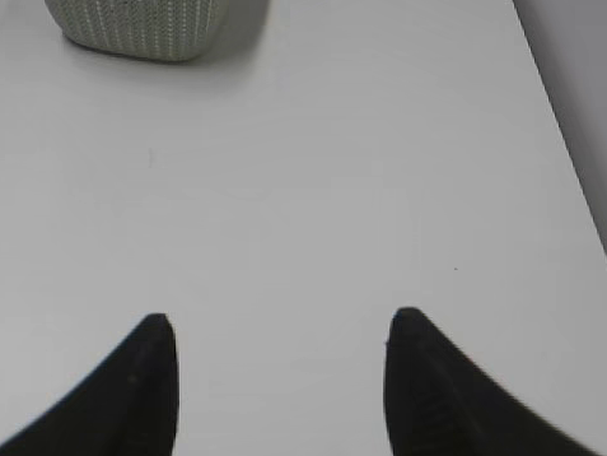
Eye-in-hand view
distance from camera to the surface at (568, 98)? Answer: About 0.536 m
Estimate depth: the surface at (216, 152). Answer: About 0.448 m
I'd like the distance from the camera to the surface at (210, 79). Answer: About 0.493 m
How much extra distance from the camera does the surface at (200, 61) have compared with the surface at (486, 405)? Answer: About 0.418 m
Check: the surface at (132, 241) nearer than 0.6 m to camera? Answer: Yes
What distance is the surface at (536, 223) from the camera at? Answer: About 0.448 m
